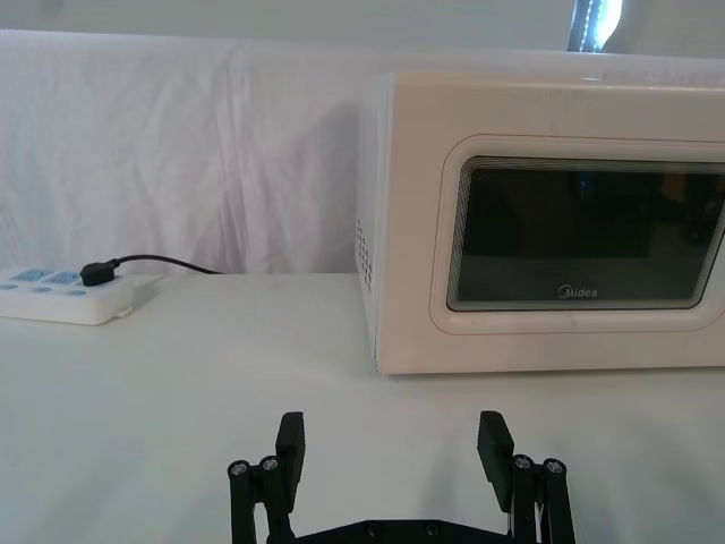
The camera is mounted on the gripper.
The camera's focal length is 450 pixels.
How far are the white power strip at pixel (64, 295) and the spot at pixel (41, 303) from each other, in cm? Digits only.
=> 2.5
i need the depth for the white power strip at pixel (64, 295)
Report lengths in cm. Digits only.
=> 47.4
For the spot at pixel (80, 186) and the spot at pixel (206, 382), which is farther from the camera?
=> spot at pixel (80, 186)
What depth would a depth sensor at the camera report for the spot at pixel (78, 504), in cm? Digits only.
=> 26.6
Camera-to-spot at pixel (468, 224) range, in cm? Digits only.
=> 34.0
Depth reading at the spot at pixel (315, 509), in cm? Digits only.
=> 26.7
